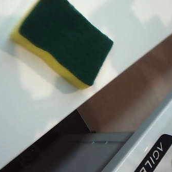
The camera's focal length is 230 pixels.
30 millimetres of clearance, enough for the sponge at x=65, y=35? No.
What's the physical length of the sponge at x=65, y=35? About 102 millimetres.
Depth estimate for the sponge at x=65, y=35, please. About 256 millimetres.
